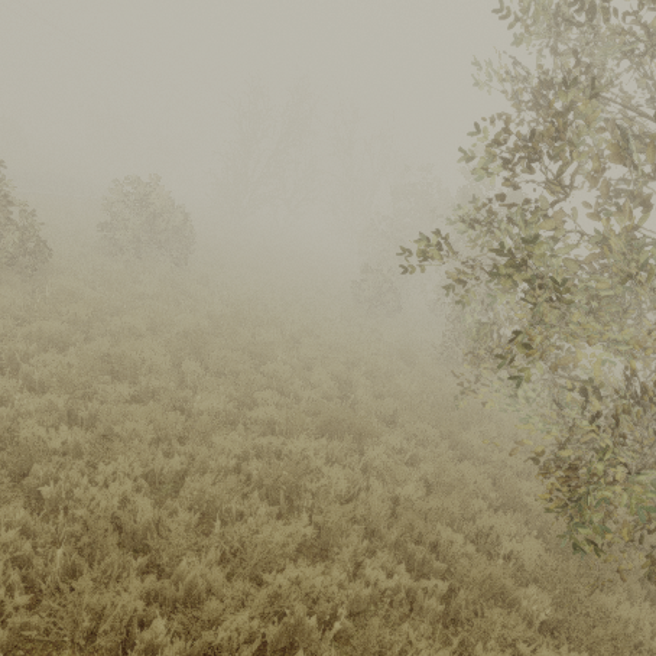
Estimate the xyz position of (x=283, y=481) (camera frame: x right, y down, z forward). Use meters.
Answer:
(-0.55, 1.98, 5.82)

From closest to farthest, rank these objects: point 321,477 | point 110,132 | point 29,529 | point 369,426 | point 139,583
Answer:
point 139,583, point 29,529, point 321,477, point 369,426, point 110,132

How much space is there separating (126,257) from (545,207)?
43.1ft

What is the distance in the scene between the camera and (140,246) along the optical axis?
15.8 meters

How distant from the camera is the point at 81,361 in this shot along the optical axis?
7.59 meters

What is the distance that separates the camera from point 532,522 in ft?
22.4

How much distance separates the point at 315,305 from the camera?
17.3 metres

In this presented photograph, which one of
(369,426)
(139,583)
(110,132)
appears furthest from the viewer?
(110,132)

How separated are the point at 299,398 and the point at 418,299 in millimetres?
18427

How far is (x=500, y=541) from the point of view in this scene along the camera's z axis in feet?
19.5

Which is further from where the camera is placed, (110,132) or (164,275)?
(110,132)

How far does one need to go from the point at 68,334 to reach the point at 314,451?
4.98 meters

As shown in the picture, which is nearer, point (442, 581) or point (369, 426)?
point (442, 581)

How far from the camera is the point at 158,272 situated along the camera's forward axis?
14652 millimetres

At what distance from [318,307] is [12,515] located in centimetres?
1314

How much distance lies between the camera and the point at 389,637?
4095mm

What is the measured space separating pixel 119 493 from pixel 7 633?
1.43 metres

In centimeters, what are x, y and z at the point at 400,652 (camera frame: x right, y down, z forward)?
(69, 305, 408)

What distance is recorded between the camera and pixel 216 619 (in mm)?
3856

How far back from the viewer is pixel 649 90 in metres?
6.25

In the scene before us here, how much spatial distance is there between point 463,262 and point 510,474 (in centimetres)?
422
